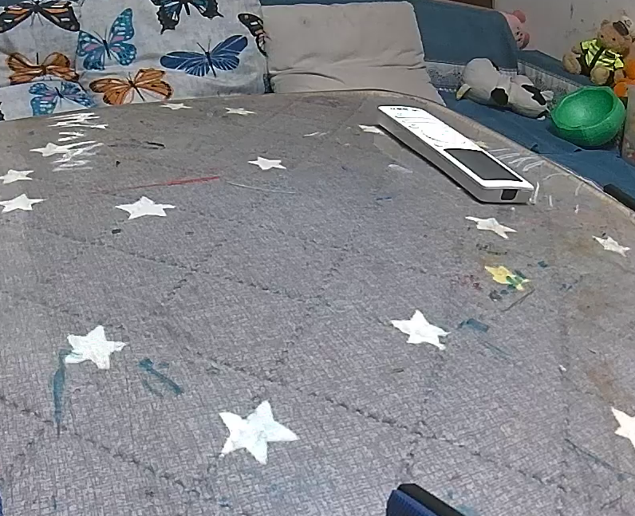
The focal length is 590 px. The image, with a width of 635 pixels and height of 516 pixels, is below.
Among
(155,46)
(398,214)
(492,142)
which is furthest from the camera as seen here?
(155,46)

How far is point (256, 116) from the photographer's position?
18.43 inches

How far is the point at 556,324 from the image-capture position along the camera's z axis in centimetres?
25.2

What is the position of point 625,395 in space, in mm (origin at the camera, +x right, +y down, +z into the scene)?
(128, 50, 215)

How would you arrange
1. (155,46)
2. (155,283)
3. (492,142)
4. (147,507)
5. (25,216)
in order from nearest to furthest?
(147,507), (155,283), (25,216), (492,142), (155,46)

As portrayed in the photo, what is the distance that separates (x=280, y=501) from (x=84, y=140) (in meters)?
0.32

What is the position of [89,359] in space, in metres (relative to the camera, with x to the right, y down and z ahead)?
(-0.078, 0.034, 0.191)

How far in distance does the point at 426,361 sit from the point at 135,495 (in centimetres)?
11.7

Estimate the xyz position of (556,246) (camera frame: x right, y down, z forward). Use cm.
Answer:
(14.1, -1.1, 32.9)

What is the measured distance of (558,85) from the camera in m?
2.10

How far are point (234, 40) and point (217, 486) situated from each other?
1690 millimetres

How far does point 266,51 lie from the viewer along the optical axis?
173.8 cm

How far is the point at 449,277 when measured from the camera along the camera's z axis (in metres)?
0.27

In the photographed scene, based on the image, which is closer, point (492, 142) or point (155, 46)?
point (492, 142)

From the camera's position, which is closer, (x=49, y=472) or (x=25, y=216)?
(x=49, y=472)

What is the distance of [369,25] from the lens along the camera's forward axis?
1884 millimetres

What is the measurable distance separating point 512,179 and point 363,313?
7.83 inches

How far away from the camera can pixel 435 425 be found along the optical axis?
186 millimetres

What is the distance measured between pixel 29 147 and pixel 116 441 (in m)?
0.29

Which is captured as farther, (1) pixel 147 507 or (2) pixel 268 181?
(2) pixel 268 181

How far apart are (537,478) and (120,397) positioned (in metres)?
0.14

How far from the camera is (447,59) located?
6.914 ft

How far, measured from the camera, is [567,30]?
2198mm
